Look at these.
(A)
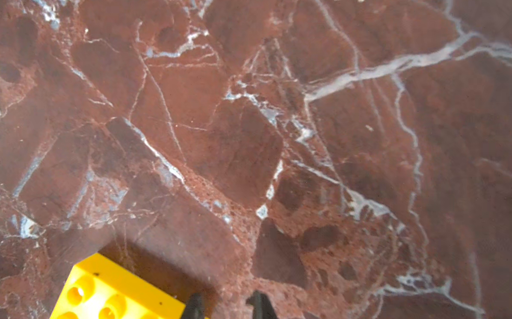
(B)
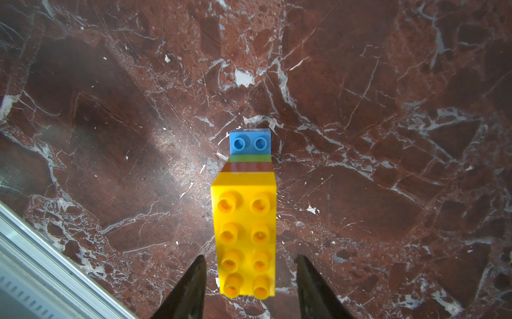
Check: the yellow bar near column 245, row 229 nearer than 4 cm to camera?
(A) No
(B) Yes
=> A
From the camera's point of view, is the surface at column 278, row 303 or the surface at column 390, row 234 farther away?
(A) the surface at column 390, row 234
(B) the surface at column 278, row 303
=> B
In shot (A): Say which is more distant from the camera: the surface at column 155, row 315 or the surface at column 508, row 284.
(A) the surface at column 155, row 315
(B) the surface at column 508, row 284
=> B
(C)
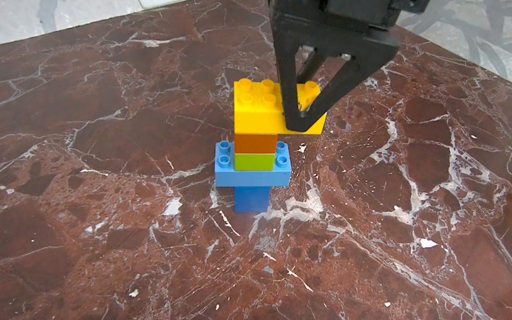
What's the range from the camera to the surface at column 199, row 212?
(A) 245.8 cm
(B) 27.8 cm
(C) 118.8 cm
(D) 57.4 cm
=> B
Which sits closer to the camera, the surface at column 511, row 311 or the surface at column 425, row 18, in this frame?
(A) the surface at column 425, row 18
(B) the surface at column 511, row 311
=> B
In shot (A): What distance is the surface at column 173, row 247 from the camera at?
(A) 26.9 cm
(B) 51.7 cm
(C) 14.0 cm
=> C
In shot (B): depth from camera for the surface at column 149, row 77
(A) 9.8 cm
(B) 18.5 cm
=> B
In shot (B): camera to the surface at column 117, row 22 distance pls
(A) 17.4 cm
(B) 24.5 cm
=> A
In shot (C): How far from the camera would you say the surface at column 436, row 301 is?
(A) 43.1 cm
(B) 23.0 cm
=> B
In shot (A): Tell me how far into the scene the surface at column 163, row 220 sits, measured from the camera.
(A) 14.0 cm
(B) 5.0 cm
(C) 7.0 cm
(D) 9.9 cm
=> A
